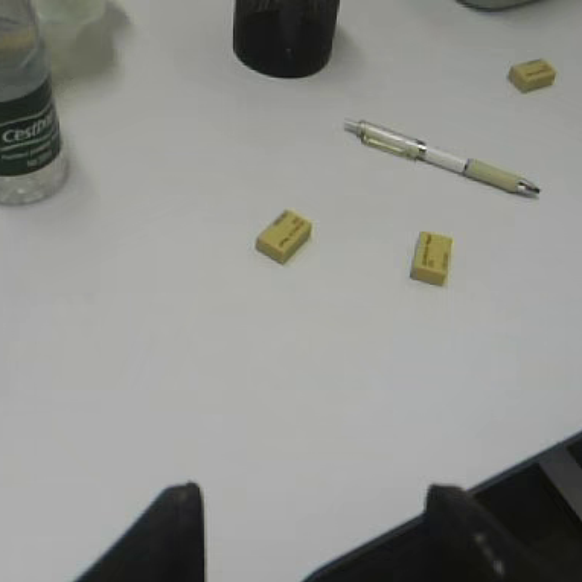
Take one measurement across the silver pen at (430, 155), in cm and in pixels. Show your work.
Real size: about 14.1 cm
Edges: (345, 125), (538, 193)
Apparent size = sqrt((538 - 345)^2 + (193 - 125)^2) = 205 px
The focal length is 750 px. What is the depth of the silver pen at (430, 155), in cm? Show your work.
Depth = focal length * real size / apparent size = 750 * 14.1 / 205 = 51.6 cm
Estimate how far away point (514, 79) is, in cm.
59.0
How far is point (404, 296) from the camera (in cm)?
45.0
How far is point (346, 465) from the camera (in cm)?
37.8
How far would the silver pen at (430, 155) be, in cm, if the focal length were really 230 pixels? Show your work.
Depth = focal length * real size / apparent size = 230 * 14.1 / 205 = 15.8 cm
